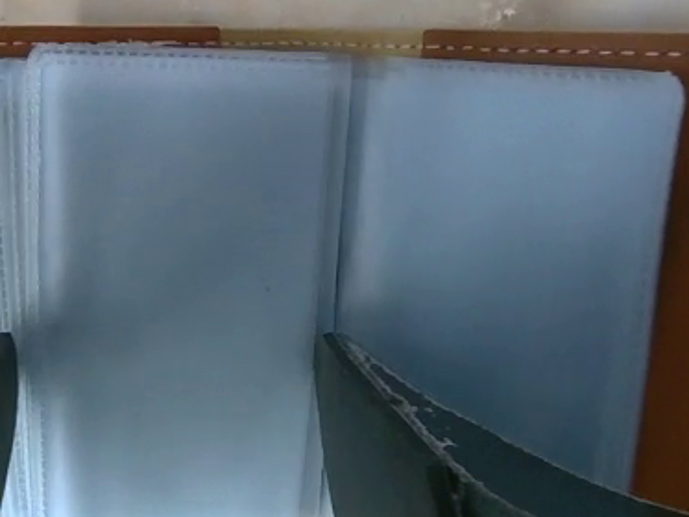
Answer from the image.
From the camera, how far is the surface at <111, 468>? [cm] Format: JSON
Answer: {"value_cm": 14}
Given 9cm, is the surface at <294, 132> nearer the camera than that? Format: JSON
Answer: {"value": false}
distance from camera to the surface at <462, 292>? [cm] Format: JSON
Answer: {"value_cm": 14}
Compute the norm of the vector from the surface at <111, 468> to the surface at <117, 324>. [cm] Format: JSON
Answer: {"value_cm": 3}
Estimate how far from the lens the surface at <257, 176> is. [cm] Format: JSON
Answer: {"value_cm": 13}
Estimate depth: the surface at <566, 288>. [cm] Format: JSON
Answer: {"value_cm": 14}
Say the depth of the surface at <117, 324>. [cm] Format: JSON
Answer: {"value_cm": 14}
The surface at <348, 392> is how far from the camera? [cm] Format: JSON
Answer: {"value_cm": 12}
